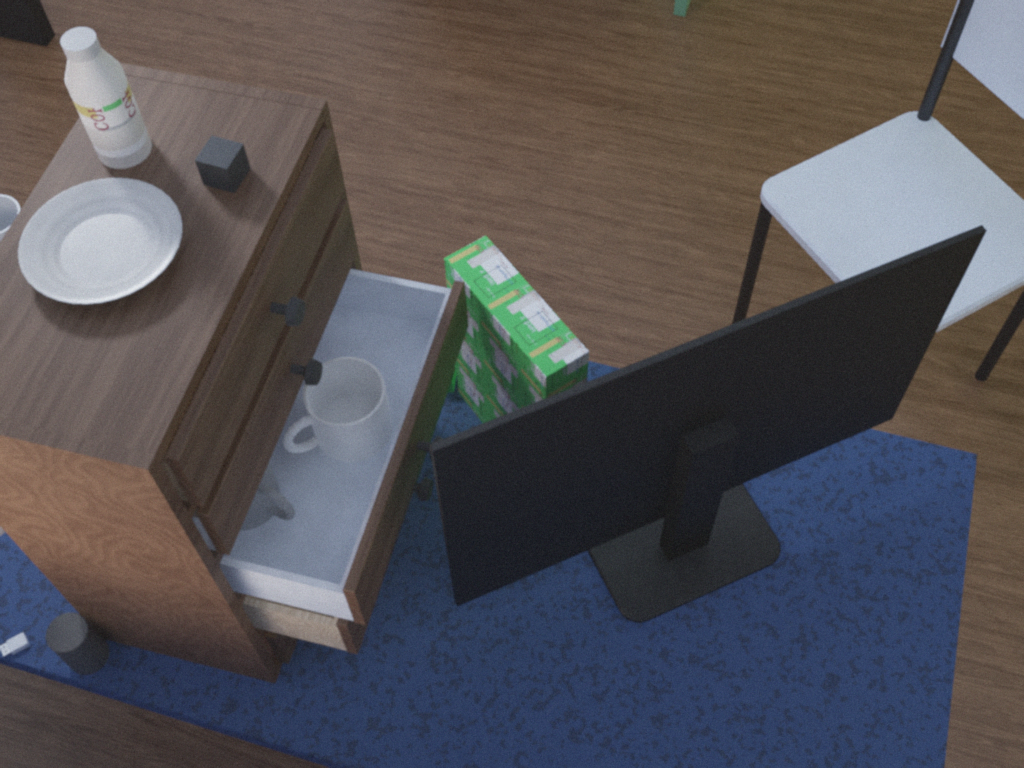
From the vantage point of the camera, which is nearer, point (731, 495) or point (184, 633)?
point (184, 633)

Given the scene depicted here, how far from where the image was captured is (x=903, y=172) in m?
2.269

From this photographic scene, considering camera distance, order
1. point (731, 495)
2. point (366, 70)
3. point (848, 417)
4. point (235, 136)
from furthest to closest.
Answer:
point (366, 70), point (731, 495), point (848, 417), point (235, 136)

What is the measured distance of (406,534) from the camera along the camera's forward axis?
1.464 m

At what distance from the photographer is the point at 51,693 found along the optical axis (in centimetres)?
221.6

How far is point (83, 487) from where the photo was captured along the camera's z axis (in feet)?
3.243

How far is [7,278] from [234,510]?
0.287 meters

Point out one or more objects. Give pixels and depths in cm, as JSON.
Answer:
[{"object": "mug", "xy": [343, 404], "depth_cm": 130.2}, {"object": "cylinder", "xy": [77, 643], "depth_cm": 131.2}]

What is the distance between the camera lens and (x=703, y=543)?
1.428 m

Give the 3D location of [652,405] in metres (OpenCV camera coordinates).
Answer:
(0.136, 0.021, 1.130)

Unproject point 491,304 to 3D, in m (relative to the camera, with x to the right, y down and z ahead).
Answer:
(-0.023, -0.088, 1.292)

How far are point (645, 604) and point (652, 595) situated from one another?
0.57 inches

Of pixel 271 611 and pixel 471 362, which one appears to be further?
pixel 471 362

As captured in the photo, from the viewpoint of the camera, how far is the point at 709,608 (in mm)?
1404

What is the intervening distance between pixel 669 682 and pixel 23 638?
769 millimetres

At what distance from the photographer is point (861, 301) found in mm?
1146

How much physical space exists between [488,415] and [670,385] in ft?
1.423

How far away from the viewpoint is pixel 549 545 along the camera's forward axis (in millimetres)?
1297
